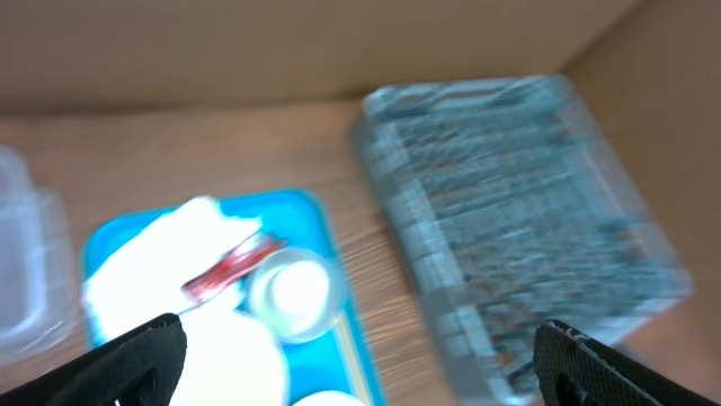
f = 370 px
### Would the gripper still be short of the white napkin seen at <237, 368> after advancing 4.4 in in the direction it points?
Yes.

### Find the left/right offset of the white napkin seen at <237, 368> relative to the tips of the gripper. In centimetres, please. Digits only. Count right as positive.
-15.3

